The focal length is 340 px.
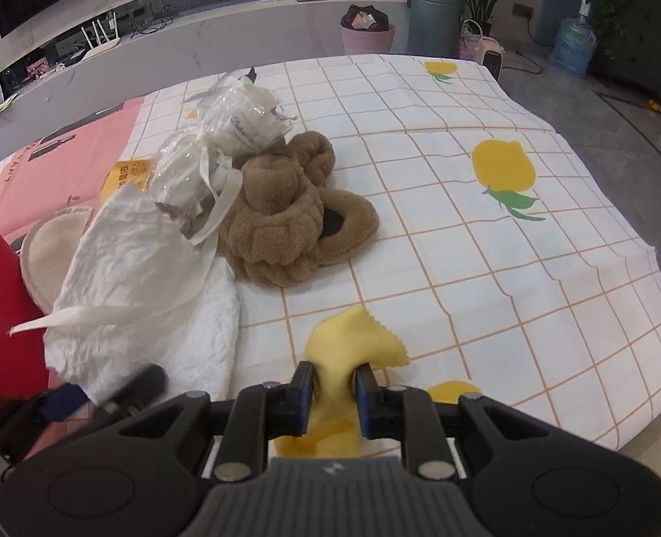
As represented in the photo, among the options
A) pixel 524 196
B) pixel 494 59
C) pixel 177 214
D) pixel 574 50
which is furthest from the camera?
pixel 574 50

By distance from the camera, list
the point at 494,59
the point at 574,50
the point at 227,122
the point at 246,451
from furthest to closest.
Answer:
the point at 574,50 > the point at 494,59 > the point at 227,122 > the point at 246,451

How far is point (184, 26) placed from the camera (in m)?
1.153

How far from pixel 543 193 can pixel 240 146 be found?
0.886 feet

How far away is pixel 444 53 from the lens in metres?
1.295

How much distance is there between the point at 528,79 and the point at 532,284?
182.1 cm

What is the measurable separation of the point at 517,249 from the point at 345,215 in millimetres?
136

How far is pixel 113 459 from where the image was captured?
0.050 m

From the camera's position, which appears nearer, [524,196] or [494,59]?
[524,196]

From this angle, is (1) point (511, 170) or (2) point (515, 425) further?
(1) point (511, 170)

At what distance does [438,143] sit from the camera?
318 millimetres

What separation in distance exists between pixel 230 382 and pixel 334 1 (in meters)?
1.628

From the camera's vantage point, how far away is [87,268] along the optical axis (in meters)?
0.160

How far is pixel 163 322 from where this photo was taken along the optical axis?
190mm

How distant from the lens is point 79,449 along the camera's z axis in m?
0.049

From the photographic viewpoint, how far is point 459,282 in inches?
8.88

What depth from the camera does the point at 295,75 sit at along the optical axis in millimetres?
419

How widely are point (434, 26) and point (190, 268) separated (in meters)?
1.530

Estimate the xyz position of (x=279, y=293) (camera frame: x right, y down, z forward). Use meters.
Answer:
(-0.033, 0.016, 0.224)

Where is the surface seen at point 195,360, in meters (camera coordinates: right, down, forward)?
(-0.080, 0.054, 0.189)

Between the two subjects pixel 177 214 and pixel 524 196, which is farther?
pixel 524 196

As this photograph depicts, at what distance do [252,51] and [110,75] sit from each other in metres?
0.693

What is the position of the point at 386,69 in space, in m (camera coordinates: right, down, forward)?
(0.076, -0.277, 0.422)
